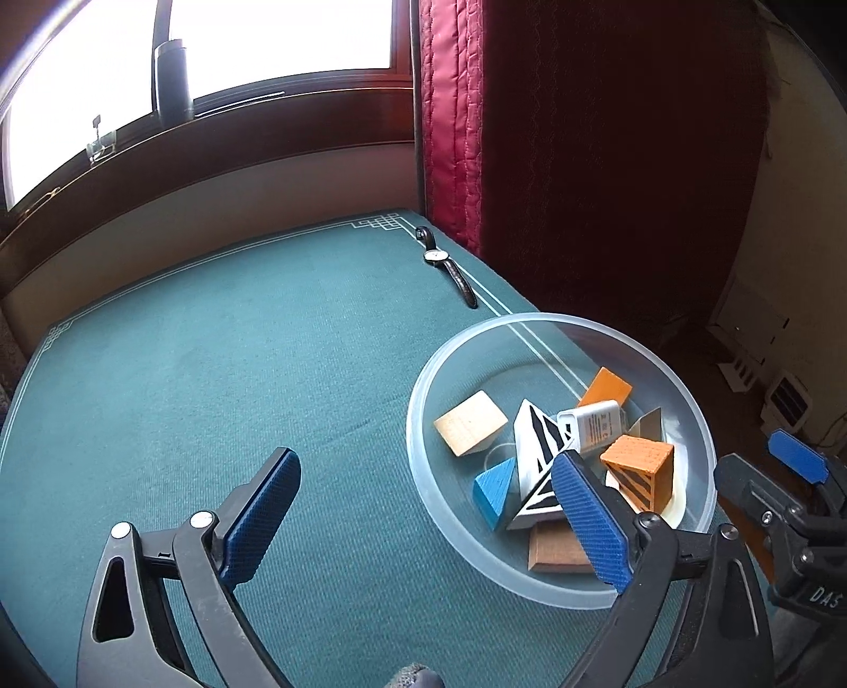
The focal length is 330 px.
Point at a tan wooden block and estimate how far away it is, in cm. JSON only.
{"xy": [469, 430], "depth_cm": 20.1}
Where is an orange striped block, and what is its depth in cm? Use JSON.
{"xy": [640, 468], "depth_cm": 14.5}
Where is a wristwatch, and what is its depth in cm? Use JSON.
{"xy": [447, 264], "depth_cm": 36.0}
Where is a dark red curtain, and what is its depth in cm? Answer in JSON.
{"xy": [583, 132], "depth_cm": 32.4}
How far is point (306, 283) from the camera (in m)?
0.356
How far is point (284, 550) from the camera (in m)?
0.155
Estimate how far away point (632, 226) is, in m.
0.471
